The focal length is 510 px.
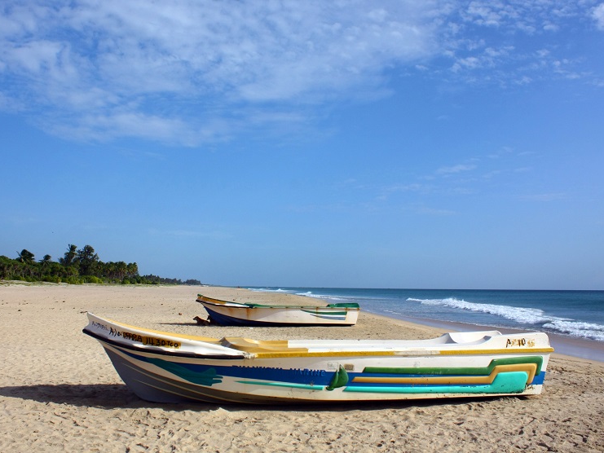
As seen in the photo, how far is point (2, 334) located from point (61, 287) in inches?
1656

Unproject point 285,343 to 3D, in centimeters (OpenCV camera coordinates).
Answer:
(-23, 166, 725)

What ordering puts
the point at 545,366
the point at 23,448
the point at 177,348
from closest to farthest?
the point at 23,448 → the point at 177,348 → the point at 545,366

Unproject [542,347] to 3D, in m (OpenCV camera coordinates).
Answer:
(3.22, 1.62, 6.99)

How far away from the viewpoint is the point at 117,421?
5.52 meters

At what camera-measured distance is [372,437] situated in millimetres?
5301

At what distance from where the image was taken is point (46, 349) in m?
9.93

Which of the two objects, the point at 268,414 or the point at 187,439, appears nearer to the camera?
the point at 187,439

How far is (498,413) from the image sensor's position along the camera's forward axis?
6377 mm

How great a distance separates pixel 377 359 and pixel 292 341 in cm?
166

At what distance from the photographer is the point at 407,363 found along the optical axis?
20.8ft

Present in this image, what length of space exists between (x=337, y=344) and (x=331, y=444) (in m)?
1.63

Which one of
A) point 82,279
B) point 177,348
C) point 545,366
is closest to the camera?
point 177,348

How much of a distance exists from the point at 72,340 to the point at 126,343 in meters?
6.25

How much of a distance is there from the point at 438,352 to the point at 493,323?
60.6 ft

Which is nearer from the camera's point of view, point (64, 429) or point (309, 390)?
point (64, 429)

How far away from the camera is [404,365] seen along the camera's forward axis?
250 inches

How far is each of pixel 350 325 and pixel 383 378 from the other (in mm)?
10419

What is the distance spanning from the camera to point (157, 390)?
20.3 feet

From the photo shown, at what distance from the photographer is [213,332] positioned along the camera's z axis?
14.2 metres

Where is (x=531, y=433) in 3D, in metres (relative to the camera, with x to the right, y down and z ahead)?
(2.49, 2.25, 5.66)

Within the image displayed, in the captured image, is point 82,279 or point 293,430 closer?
point 293,430

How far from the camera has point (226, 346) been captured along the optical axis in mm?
6309
